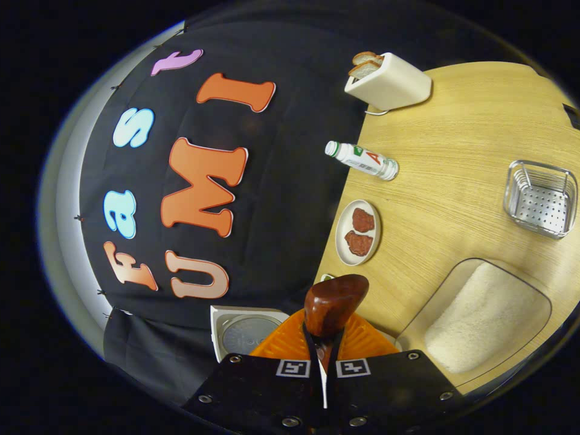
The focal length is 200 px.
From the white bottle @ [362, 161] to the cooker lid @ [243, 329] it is 53.3 centimetres.
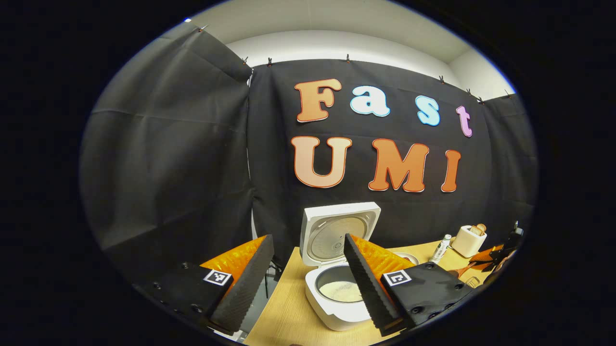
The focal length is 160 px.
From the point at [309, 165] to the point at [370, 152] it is 34.6 centimetres.
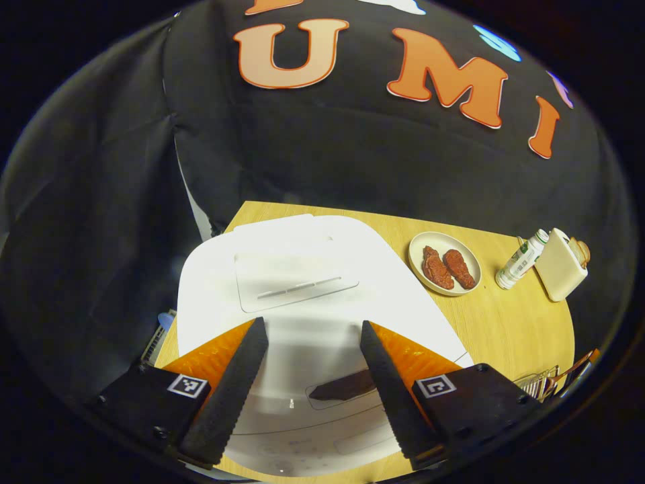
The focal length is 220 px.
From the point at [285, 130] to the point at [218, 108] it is 25.8 centimetres.
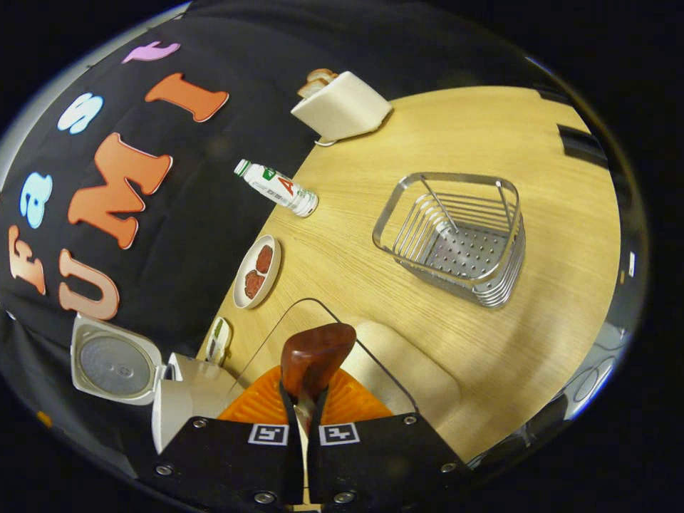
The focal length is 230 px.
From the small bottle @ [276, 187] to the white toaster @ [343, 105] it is 24.0 centimetres.
